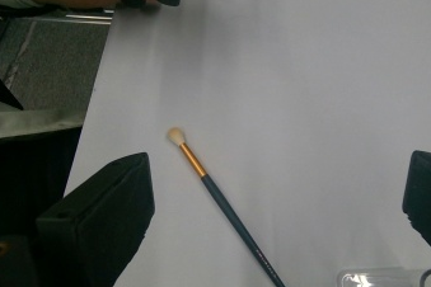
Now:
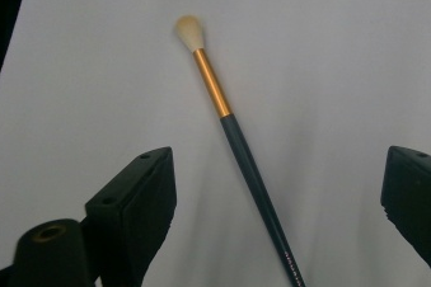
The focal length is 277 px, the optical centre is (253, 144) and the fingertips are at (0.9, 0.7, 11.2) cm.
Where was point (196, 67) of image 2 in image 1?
[182, 153]
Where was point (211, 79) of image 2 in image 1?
[192, 157]
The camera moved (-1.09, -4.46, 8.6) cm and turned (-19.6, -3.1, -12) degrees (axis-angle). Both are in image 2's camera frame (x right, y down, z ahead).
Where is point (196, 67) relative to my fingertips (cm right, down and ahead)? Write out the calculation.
Same point in image 1: (182, 153)
Lens distortion: small
Without the rotation = (182, 153) rotated by (19.6, 3.1, 12) degrees = (204, 42)
Parallax in y = 42 − 67 = -25 px
Pixels from centre = 42 − 144 = -102 px
Depth = (focal length × move down − pixels from centre × move ahead) ÷ parallax = (277 × (-4.46) − (-102) × 8.6) ÷ (-25) = (-1235.42 − (-877.2)) ÷ (-25) = -358.22 ÷ (-25) = 14.3 cm
Right of the camera = (x − centre x) × depth ÷ focal length = (196 − 253) × 14.3 ÷ 277 = -2.9 cm
Down from the camera = (y − centre y) × depth ÷ focal length = (67 − 144) × 14.3 ÷ 277 = -4.0 cm
From the fingertips = (right, down, depth) − fingertips = (-2.9, -4.0, 14.3) − (0.9, 0.7, 11.2) = (-3.8, -4.7, 3.1) cm
Would the fingertips close on that exact spot? no
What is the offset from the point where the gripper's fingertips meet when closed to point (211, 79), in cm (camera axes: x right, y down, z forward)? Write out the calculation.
Same point in image 1: (192, 157)
Lens distortion: small
Without the rotation = (192, 157) rotated by (19.6, 3.1, 12) degrees = (214, 49)
Parallax in y = 49 − 79 = -30 px
Pixels from centre = 49 − 144 = -95 px
Depth = (focal length × move down − pixels from centre × move ahead) ÷ parallax = (277 × (-4.46) − (-95) × 8.6) ÷ (-30) = (-1235.42 − (-817)) ÷ (-30) = -418.42 ÷ (-30) = 13.9 cm
Right of the camera = (x − centre x) × depth ÷ focal length = (211 − 253) × 13.9 ÷ 277 = -2.1 cm
Down from the camera = (y − centre y) × depth ÷ focal length = (79 − 144) × 13.9 ÷ 277 = -3.3 cm
From the fingertips = (right, down, depth) − fingertips = (-2.1, -3.3, 13.9) − (0.9, 0.7, 11.2) = (-3.0, -4.0, 2.7) cm
Would the fingertips close on that exact spot? no
